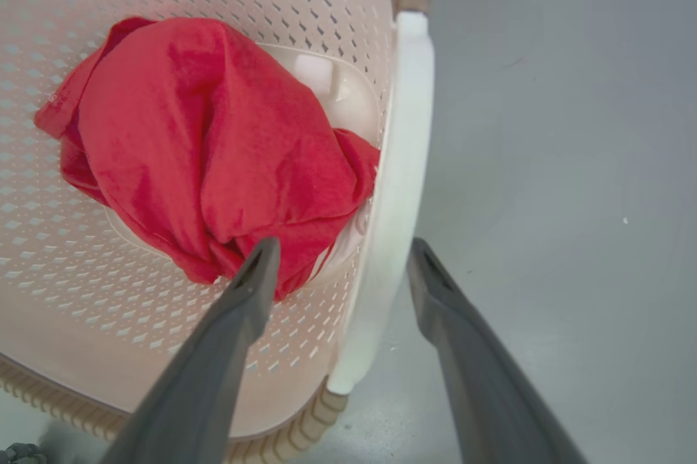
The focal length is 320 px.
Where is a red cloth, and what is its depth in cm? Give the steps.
Position in the image: (204, 149)
Opposite edges: (139, 236), (278, 63)
Apparent size = sqrt((278 - 139)^2 + (236 - 63)^2) = 222 px
True size: about 14.5 cm
Distance from the camera = focal length * true size / apparent size = 320 * 14.5 / 222 = 20.9 cm
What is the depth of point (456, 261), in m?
0.255
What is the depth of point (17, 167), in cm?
24.5
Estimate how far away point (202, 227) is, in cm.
22.2
